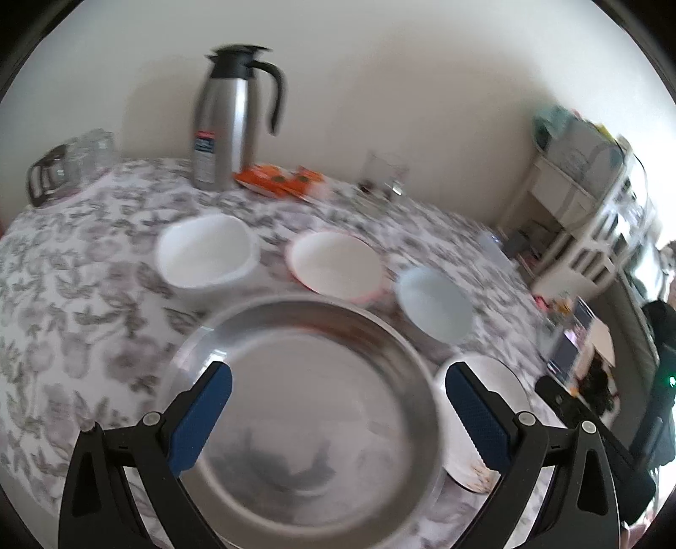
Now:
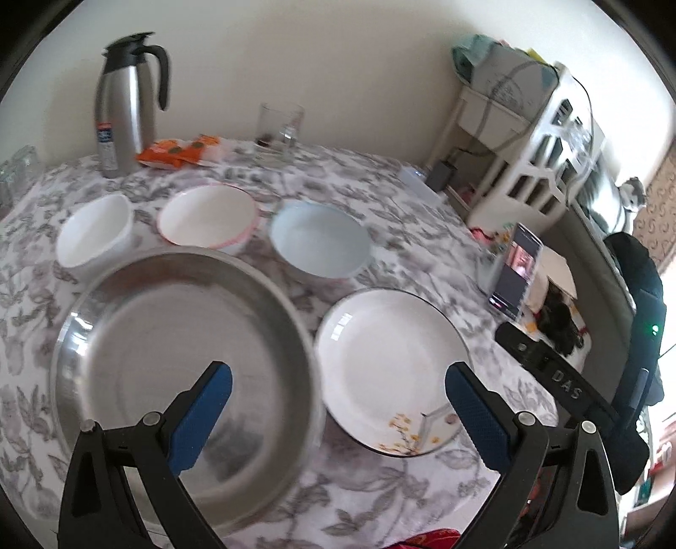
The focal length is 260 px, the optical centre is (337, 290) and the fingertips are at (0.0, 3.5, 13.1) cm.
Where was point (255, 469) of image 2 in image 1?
[376, 509]
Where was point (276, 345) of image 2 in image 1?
[407, 402]
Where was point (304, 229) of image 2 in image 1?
[417, 290]
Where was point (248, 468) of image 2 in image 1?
[369, 508]
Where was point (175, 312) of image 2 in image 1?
[307, 358]
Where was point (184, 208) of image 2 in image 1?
[309, 250]
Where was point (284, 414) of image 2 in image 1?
[408, 463]
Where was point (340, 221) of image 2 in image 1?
[449, 289]
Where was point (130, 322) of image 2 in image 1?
[252, 359]
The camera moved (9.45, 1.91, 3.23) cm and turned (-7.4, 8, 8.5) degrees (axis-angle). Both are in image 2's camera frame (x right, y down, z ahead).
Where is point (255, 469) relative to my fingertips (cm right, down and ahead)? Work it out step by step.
Match in image 1: (376, 509)
Lens distortion: too large to triangulate
Estimated depth ~ 15.3 cm
Right of the camera ~ -6.1 cm
Down from the camera ~ 13.3 cm
From the fingertips = (right, down, depth) - fingertips = (-6.1, 13.3, 15.3) - (0.0, 3.5, 13.1) = (-6.1, 9.8, 2.2) cm
Between the fingers? no
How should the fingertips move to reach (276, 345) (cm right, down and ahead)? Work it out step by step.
Match in image 1: (407, 402)
Lens distortion: too large to triangulate
Estimated depth ~ 20.7 cm
Right of the camera = (x - centre x) * depth / focal length = (276 - 337) * 20.7 / 260 = -4.9 cm
Down from the camera = (y - centre y) * depth / focal length = (345 - 290) * 20.7 / 260 = 4.4 cm
From the fingertips = (right, down, depth) - fingertips = (-4.9, 4.4, 20.7) - (0.0, 3.5, 13.1) = (-4.9, 0.9, 7.6) cm
Between the fingers? no
